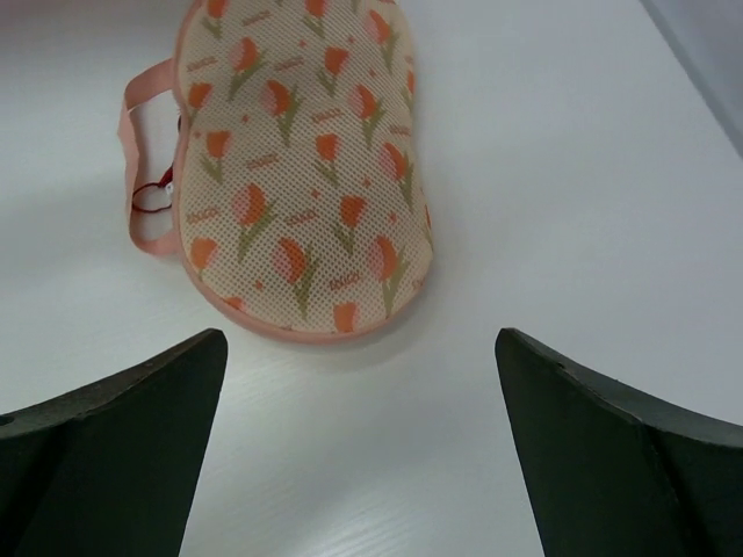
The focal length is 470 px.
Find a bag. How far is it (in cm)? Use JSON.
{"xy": [300, 232], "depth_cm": 32.2}
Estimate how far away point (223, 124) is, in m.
0.339
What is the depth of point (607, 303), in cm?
37.5
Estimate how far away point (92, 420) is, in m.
0.086
